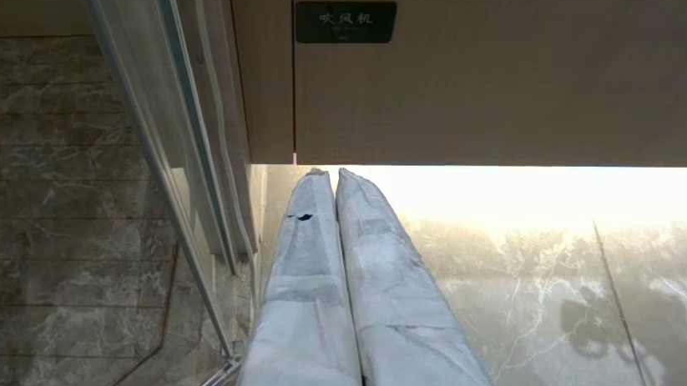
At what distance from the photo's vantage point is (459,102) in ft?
2.052

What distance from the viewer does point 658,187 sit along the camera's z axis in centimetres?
93.2

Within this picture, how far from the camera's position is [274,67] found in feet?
1.853

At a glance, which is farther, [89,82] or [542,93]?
[89,82]

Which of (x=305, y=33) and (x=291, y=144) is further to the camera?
(x=291, y=144)

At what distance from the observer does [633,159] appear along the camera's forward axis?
0.728 metres

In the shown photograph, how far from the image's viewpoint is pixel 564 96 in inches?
24.68

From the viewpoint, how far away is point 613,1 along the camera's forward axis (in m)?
0.534

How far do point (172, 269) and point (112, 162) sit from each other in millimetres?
234

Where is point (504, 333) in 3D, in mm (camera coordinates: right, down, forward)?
(222, 196, 780)

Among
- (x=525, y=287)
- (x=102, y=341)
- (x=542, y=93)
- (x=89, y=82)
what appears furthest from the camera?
(x=89, y=82)

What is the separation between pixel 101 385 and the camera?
678 millimetres

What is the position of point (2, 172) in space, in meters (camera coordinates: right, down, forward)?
(-0.566, -0.034, 0.851)

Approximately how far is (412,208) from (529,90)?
0.325 metres

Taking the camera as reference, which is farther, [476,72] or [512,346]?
[512,346]

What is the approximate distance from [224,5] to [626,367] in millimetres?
684

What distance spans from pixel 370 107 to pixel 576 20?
21.5 cm

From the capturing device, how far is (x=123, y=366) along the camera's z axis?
69.5cm

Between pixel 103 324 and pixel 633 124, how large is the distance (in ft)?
2.371

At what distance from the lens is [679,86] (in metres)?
0.629

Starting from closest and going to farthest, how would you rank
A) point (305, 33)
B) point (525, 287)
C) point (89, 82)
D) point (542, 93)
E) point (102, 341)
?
1. point (305, 33)
2. point (542, 93)
3. point (102, 341)
4. point (525, 287)
5. point (89, 82)

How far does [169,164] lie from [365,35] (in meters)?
0.254

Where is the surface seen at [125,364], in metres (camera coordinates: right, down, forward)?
(-0.292, 0.231, 0.695)
